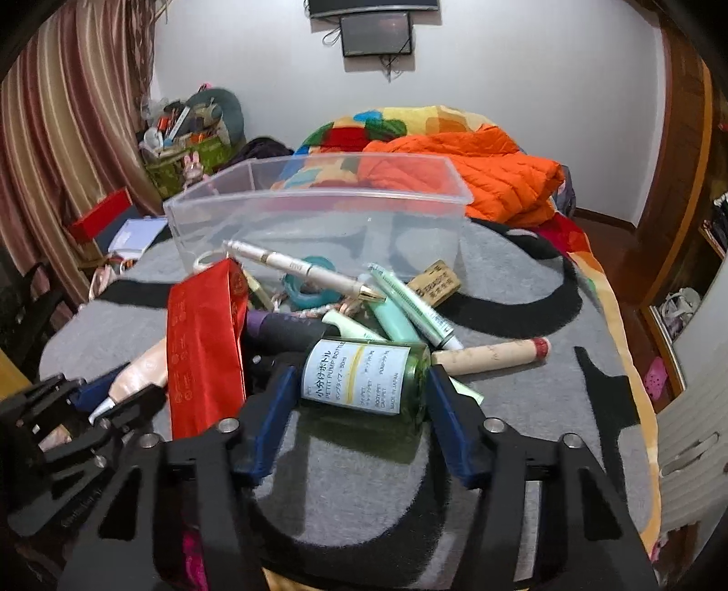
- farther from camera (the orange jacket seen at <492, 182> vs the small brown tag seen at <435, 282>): orange jacket
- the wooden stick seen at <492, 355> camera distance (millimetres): 150
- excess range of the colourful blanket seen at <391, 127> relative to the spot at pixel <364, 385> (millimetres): 691
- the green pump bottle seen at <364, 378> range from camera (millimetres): 107
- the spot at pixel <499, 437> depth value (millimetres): 68
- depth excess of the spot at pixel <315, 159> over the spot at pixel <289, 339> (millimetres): 161
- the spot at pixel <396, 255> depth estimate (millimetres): 207
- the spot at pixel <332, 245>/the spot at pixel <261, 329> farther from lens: spot at pixel <332, 245>
